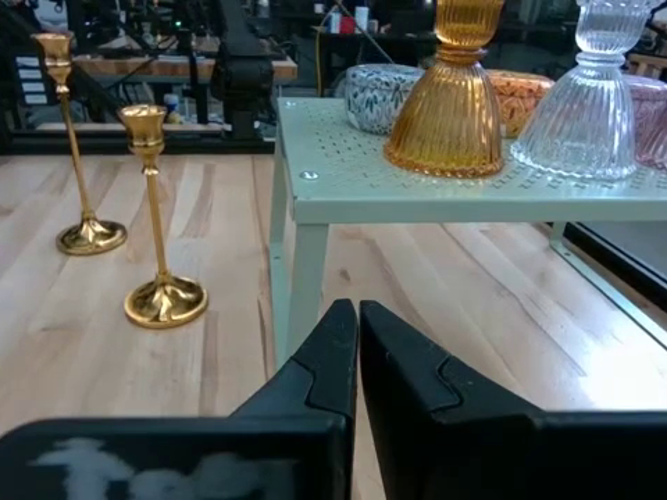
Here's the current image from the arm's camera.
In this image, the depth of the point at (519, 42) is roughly 4342 mm.
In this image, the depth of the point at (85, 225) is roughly 446 mm.
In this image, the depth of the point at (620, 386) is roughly 326 mm.
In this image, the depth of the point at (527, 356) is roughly 348 mm.
